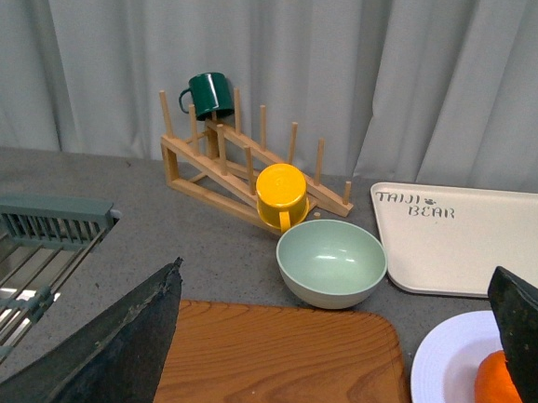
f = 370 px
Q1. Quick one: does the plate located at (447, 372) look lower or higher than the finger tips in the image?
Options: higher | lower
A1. lower

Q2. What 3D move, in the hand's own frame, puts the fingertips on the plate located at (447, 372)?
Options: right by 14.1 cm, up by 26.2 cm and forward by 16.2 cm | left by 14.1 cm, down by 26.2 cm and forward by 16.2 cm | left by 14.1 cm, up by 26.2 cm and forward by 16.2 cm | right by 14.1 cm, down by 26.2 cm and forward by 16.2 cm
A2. right by 14.1 cm, down by 26.2 cm and forward by 16.2 cm

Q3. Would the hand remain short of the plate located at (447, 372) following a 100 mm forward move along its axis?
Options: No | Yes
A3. Yes

